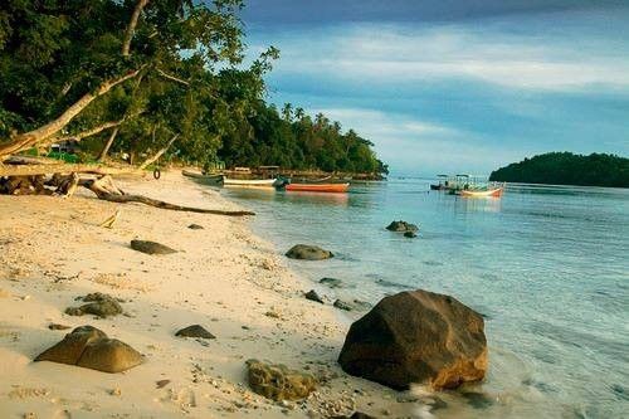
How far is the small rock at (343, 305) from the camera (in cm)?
1105.5
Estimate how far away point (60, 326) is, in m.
6.402
